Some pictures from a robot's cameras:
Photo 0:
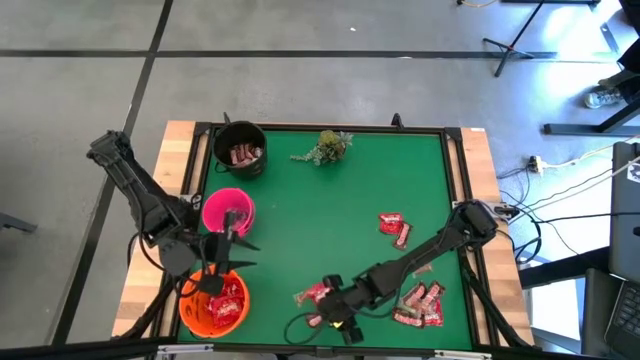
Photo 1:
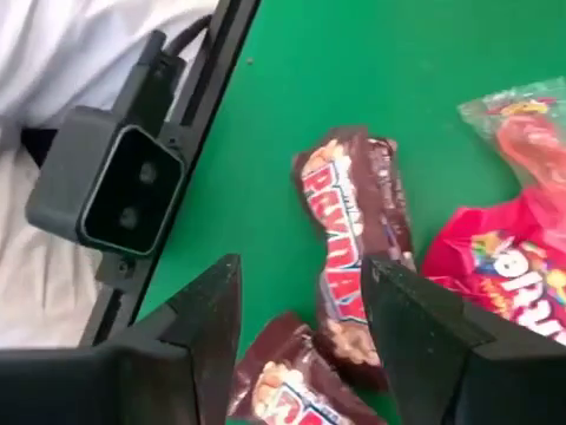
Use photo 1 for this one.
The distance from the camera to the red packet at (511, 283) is 12.9cm.
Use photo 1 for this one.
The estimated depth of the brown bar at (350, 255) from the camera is 13.2cm.
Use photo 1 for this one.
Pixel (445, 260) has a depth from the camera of 14.2cm.
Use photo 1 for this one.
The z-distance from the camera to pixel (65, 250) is 42.5cm.
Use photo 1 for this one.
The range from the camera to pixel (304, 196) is 15.3cm.
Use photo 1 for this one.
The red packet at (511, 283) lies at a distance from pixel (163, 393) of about 12.1cm.
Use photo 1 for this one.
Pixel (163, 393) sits 4.8cm from the camera.
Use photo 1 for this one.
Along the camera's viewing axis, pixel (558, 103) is 15.6cm out.
